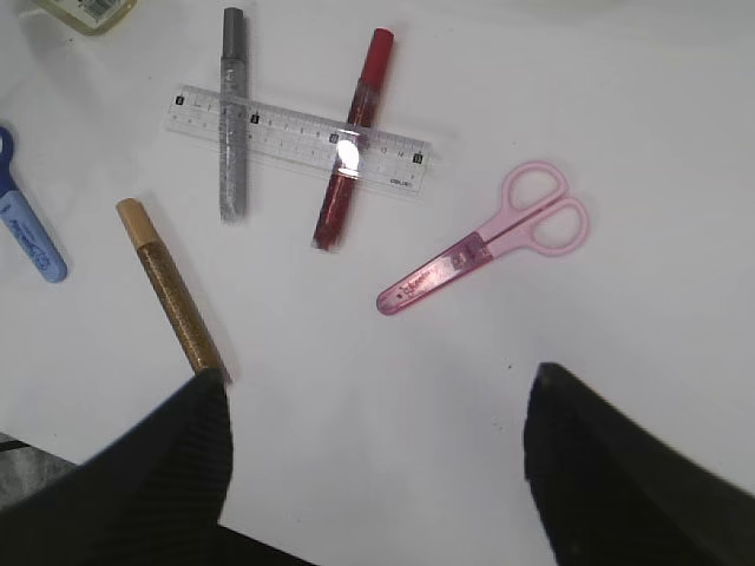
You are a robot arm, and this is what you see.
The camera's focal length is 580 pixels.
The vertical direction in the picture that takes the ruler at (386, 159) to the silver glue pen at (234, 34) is up.
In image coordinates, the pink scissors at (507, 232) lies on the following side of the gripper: right.
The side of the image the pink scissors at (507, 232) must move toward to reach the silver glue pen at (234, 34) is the left.
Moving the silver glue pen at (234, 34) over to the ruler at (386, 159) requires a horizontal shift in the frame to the right.
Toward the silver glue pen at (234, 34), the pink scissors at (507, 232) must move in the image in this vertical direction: up.
